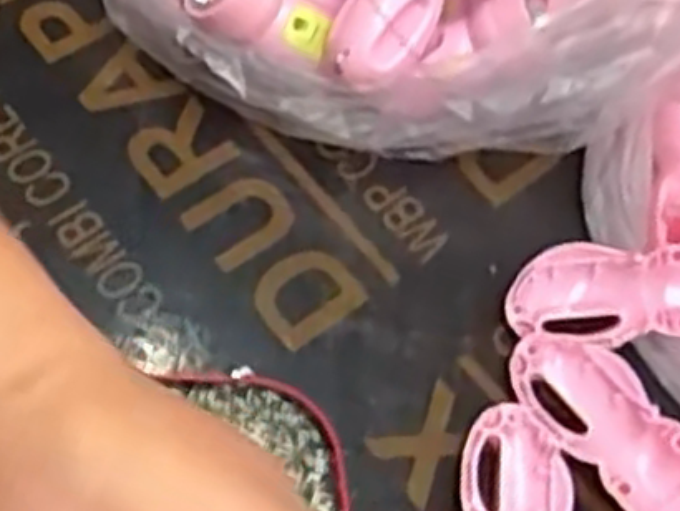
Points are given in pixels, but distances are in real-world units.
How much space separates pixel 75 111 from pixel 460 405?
0.171 meters

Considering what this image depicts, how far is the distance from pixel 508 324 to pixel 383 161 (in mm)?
76

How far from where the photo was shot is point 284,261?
390 millimetres

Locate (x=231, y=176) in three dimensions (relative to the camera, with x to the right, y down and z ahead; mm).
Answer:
(-39, -29, 403)

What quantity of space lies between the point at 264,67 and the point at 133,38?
5.2cm

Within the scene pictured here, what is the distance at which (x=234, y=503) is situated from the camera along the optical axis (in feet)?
0.754

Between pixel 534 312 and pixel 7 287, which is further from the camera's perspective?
pixel 534 312

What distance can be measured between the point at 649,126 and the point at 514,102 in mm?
53

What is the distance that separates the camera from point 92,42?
0.414 metres

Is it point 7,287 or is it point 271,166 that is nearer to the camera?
point 7,287

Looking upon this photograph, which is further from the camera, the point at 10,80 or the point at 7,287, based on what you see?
the point at 10,80

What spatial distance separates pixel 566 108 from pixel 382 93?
0.201 feet

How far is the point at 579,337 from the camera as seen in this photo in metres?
0.391

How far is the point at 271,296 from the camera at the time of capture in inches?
15.04

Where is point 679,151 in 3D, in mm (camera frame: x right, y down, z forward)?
(117, -37, 410)

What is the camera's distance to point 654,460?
369mm

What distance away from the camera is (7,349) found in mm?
241

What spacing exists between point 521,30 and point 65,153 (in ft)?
0.527

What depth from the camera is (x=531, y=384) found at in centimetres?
38.3

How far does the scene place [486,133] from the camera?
403 mm

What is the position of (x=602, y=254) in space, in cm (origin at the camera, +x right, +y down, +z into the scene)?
(8.7, -0.1, 39.4)
